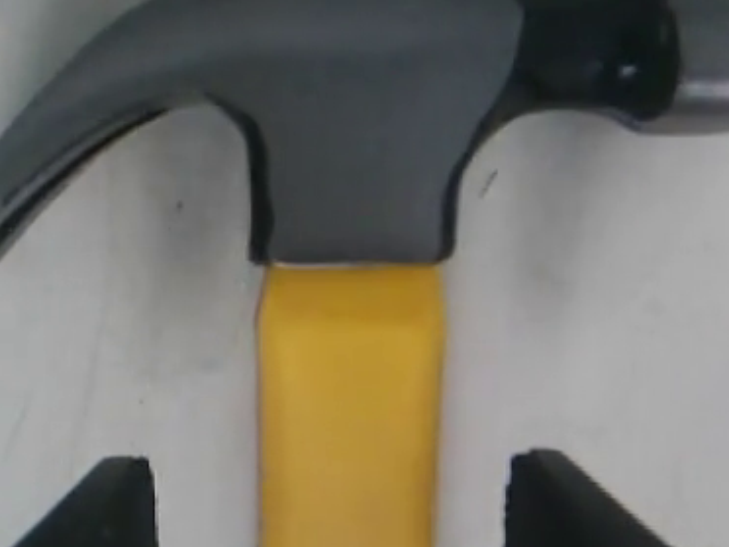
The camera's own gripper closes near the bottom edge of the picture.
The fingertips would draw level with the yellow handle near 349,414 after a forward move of 0.3in.
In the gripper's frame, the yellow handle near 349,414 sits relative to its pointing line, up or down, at 0.5in up.
